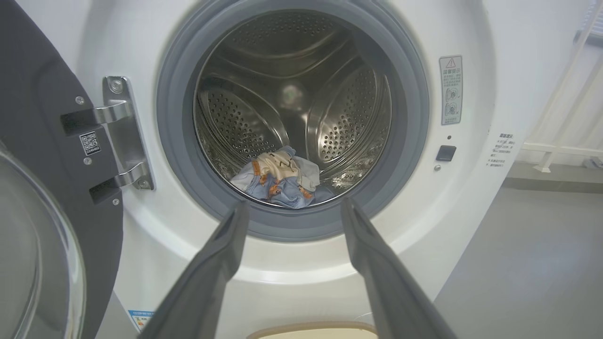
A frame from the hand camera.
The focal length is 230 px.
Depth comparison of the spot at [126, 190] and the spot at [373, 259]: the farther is the spot at [126, 190].
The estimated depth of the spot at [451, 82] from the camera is 0.26 metres.
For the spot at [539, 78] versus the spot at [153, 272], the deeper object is the spot at [153, 272].
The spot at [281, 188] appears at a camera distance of 0.44 metres.
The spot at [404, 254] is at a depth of 0.36 metres.
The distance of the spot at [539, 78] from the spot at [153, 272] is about 0.57 metres.
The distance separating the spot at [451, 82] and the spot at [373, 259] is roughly 0.27 metres.
